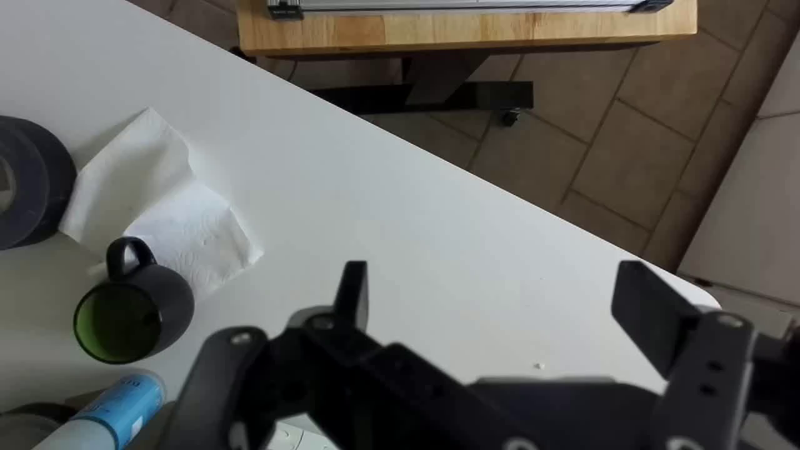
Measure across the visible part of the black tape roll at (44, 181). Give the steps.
Actual size ~ 13.9 cm
Edges: (38, 124), (38, 242)
Size in pixels = 242 - 124 = 118 px
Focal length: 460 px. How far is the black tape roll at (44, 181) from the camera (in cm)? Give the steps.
Depth = focal length * actual size / size in pixels = 460 * 13.9 / 118 = 54.2 cm
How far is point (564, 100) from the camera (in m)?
1.426
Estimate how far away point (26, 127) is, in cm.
52.5
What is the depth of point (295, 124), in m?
0.584
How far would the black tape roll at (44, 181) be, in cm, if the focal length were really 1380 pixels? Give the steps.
Depth = focal length * actual size / size in pixels = 1380 * 13.9 / 118 = 162.6 cm
